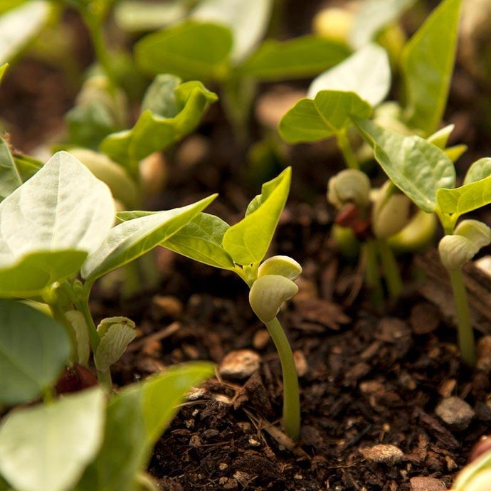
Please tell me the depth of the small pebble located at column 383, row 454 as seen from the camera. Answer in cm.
Roughly 30.5 cm.
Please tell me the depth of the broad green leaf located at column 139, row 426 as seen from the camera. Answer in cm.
Roughly 24.9 cm.
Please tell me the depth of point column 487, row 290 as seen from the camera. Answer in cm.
Roughly 33.9 cm.
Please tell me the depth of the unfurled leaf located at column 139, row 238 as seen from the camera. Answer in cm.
Roughly 27.1 cm.
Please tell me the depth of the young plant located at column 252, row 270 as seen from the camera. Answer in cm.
Roughly 29.0 cm.
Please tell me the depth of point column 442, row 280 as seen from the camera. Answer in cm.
Roughly 35.4 cm.
